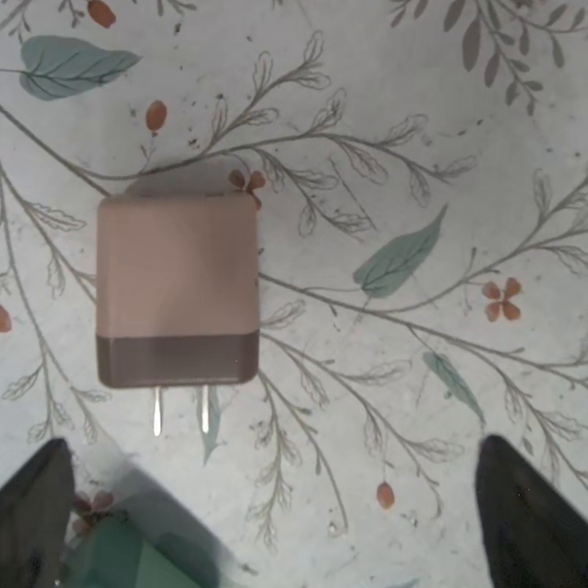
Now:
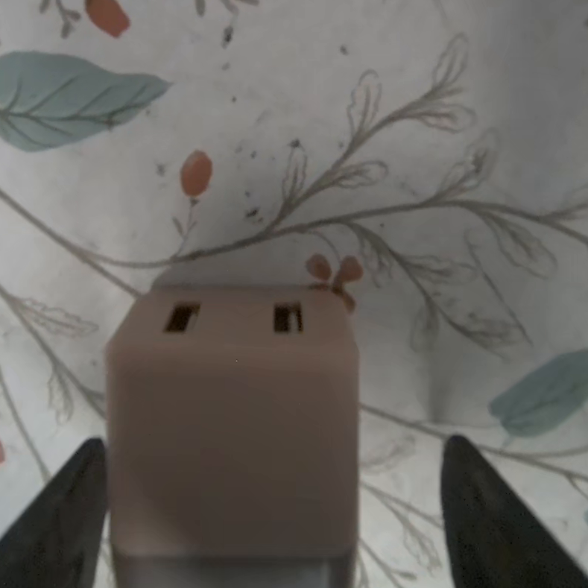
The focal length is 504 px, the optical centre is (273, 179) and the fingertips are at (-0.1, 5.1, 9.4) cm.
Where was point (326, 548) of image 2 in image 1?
[239, 328]
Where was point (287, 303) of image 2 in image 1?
[214, 192]
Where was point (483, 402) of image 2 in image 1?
[348, 273]
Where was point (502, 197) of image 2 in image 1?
[350, 131]
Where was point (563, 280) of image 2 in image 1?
[392, 186]
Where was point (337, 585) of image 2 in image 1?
[245, 357]
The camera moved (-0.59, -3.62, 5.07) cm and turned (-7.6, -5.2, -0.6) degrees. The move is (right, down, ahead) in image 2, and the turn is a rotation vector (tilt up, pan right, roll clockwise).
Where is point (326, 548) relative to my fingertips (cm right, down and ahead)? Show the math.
In image 1: (239, 328)
Lens distortion: small
Without the rotation = (239, 328) rotated by (7.6, 5.2, 0.6) degrees = (284, 257)
Disparity in y = 257 − 548 = -291 px
Pixels from centre = 257 − 179 = 78 px
Depth = (focal length × move down − pixels from centre × move ahead) ÷ disparity = (504 × (-3.62) − 78 × 5.07) ÷ (-291) = (-1824.48 − 395.46) ÷ (-291) = -2219.94 ÷ (-291) = 7.6 cm
Right of the camera ≈ 0.8 cm
Down from the camera ≈ 5.2 cm
Offset = (right, down, depth) − fingertips = (0.8, 5.2, 7.6) − (-0.1, 5.1, 9.4) = (0.9, 0.1, -1.8) cm
Would closing now pinch that exact spot? yes
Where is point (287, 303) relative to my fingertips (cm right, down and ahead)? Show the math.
In image 1: (214, 192)
Lens distortion: small
Without the rotation = (214, 192) rotated by (7.6, 5.2, 0.6) degrees = (260, 125)
Disparity in y = 125 − 303 = -178 px
Pixels from centre = 125 − 179 = -54 px
Depth = (focal length × move down − pixels from centre × move ahead) ÷ disparity = (504 × (-3.62) − (-54) × 5.07) ÷ (-178) = (-1824.48 − (-273.78)) ÷ (-178) = -1550.7 ÷ (-178) = 8.7 cm
Right of the camera = (x − centre x) × depth ÷ focal length = (287 − 273) × 8.7 ÷ 504 = 0.2 cm
Down from the camera = (y − centre y) × depth ÷ focal length = (303 − 179) × 8.7 ÷ 504 = 2.1 cm
Offset = (right, down, depth) − fingertips = (0.2, 2.1, 8.7) − (-0.1, 5.1, 9.4) = (0.3, -3.0, -0.7) cm
Would closing now pinch that exact spot? no
